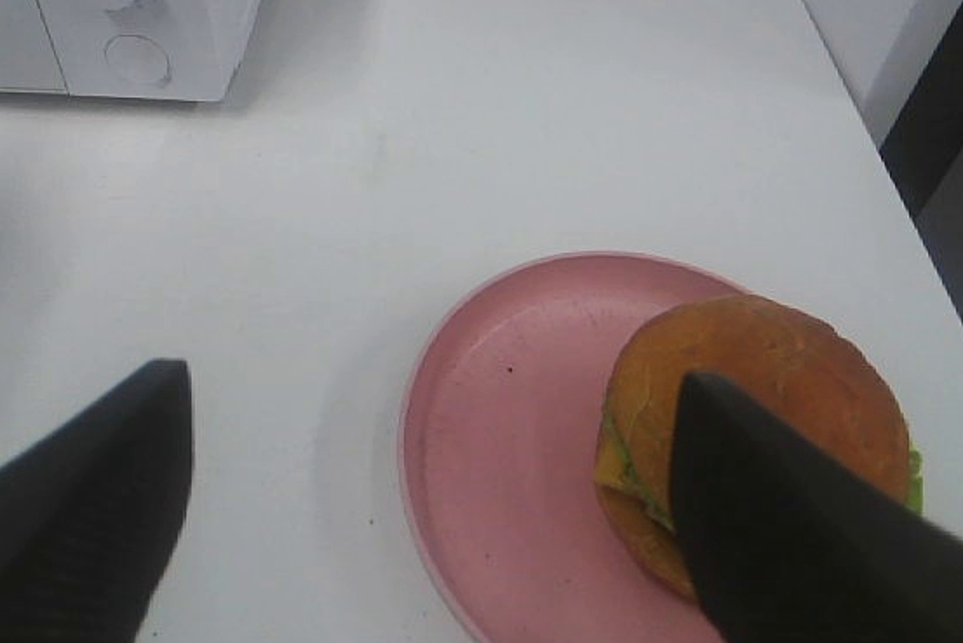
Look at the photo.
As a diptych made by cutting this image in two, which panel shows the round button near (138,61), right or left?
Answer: Left.
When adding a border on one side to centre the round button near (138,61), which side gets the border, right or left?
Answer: Left.
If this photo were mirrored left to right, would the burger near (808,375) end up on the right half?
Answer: No.
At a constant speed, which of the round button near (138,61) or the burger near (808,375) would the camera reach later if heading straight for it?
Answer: The round button.
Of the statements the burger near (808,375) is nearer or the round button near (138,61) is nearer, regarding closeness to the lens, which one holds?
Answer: The burger is nearer.
